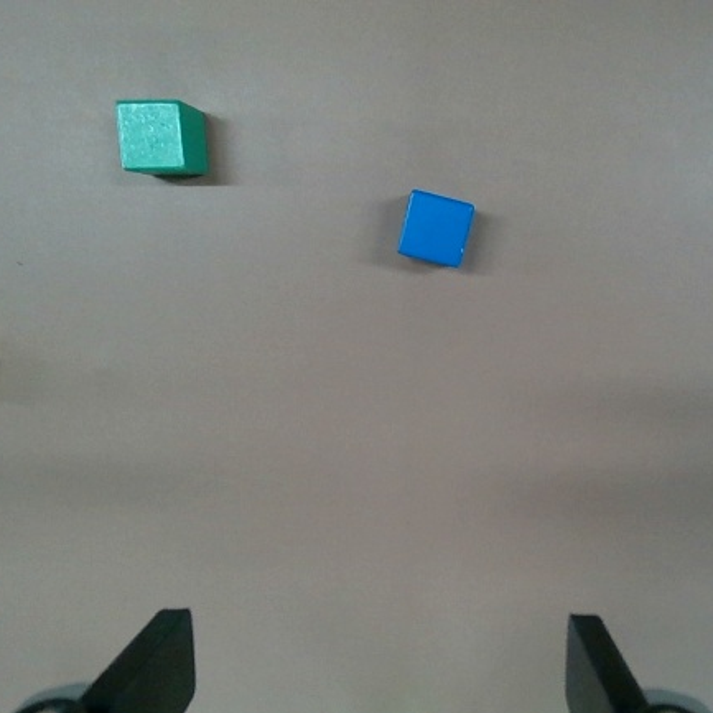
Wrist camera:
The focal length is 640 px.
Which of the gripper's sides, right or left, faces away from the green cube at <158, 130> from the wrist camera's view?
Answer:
Right
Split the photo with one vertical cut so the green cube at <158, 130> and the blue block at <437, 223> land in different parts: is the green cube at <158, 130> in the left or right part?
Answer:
Left
